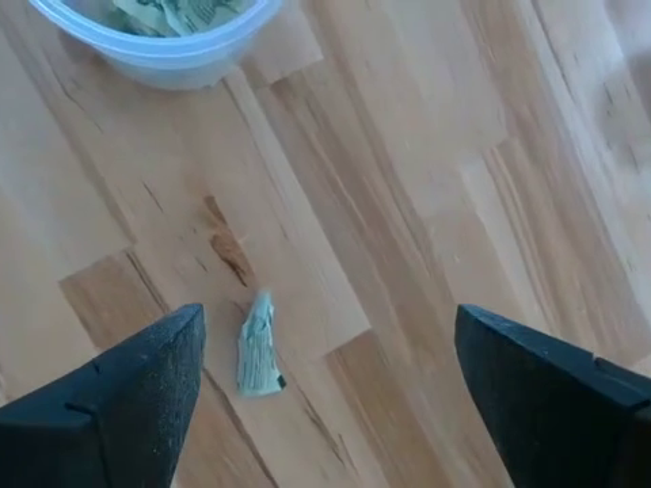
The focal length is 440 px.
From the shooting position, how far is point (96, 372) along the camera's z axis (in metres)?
0.068

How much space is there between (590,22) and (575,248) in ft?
0.459

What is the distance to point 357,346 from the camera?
0.250 metres

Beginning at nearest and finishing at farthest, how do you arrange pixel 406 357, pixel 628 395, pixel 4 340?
pixel 628 395 < pixel 4 340 < pixel 406 357

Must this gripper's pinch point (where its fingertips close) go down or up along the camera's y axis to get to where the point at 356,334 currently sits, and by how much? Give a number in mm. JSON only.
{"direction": "down", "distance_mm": 32}

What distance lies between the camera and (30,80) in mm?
203

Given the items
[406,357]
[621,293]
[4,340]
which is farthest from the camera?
[621,293]

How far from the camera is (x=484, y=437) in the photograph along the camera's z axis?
0.273 m

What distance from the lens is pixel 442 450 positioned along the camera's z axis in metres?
0.266

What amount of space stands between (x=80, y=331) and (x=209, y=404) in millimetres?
76

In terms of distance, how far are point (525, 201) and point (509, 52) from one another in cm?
8.9

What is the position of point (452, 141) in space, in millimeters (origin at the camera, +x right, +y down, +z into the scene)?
(73, -59, 261)

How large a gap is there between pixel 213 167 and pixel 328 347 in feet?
0.381

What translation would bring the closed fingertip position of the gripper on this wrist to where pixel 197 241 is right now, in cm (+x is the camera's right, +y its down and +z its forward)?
(-7.0, -2.0, 11.6)

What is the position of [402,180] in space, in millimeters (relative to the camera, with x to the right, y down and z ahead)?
(43, -36, 254)

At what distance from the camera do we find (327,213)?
24.3 cm

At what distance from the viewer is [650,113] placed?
296mm

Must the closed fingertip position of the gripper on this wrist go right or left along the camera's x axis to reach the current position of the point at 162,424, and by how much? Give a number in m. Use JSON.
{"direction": "left", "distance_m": 0.033}

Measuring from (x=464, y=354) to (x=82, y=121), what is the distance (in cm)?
20.5

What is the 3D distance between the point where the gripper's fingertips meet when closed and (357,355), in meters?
0.148

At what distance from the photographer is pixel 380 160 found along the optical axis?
250mm

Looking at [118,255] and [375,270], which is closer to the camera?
[118,255]

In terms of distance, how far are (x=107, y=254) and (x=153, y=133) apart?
6.6 centimetres

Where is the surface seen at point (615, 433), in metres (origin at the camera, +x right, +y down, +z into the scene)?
(0.040, 0.026, 0.064)

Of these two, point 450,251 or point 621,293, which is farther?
point 621,293

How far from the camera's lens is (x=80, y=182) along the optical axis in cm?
21.1

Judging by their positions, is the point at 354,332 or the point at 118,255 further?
the point at 354,332
